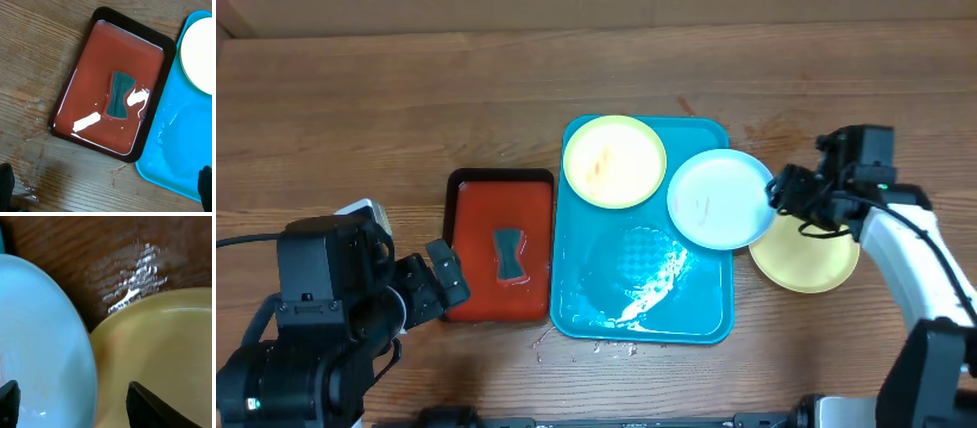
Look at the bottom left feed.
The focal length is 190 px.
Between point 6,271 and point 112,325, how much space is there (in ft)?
0.332

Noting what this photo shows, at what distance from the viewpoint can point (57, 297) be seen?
14.8 centimetres

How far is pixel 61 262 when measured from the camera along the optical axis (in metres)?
0.166

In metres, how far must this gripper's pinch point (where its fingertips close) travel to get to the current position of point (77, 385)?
0.064

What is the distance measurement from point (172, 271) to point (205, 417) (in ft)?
0.364

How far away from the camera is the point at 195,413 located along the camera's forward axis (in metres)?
0.156

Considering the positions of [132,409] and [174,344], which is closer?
[132,409]

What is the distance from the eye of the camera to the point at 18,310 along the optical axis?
0.535 ft

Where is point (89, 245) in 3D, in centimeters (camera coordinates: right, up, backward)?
(-1.5, 6.5, -16.1)

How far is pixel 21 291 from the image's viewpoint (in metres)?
0.156

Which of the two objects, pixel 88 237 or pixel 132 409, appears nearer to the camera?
pixel 132 409

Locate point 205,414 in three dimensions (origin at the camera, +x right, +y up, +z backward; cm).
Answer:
(7.2, -6.8, -15.5)

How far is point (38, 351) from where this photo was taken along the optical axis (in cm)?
16.5

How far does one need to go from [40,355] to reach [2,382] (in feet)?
0.187

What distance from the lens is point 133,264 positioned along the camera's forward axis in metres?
0.156

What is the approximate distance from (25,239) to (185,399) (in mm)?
193

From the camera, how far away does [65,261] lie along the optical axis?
16.5cm

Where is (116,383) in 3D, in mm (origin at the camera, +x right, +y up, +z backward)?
(8, -51, -164)

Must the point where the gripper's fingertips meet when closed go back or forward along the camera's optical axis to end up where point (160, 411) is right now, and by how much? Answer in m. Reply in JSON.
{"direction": "back", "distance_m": 0.026}

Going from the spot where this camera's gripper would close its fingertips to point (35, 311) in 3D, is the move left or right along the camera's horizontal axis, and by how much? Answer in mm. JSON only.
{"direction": "left", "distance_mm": 44}

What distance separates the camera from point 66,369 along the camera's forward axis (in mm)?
158

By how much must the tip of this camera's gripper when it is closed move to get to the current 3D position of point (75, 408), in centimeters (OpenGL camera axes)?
(-0.8, -3.7, -6.3)

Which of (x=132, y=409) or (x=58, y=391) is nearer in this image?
(x=132, y=409)

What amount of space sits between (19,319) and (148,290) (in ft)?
0.375

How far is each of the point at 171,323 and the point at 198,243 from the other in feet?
0.196
